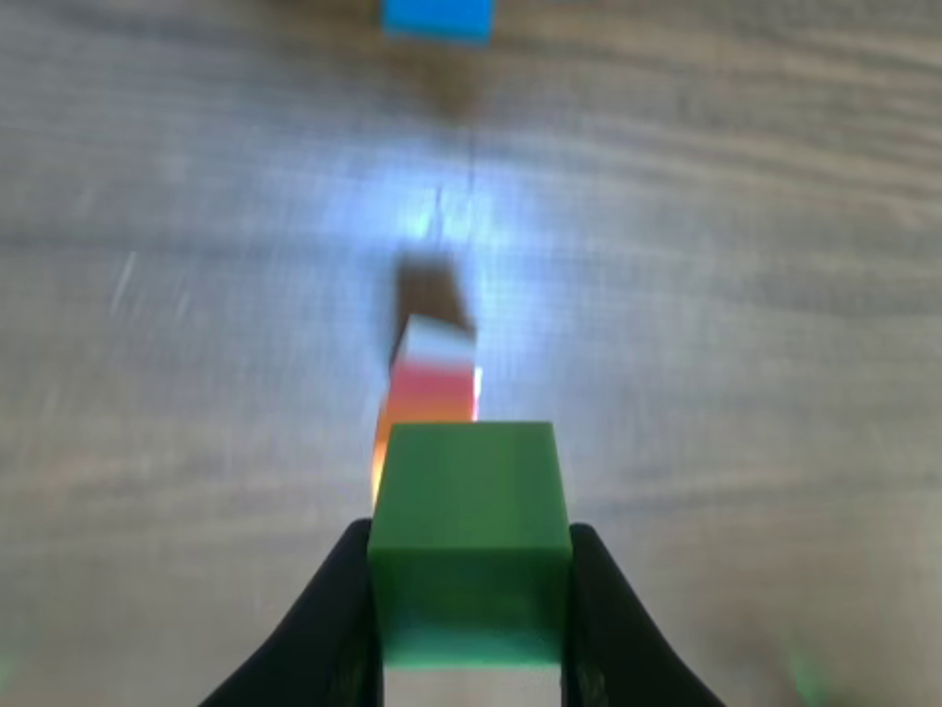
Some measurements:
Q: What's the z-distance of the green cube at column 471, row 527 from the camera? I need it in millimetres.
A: 84 millimetres.
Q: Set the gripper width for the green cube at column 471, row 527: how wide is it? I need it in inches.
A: 1.0 inches.
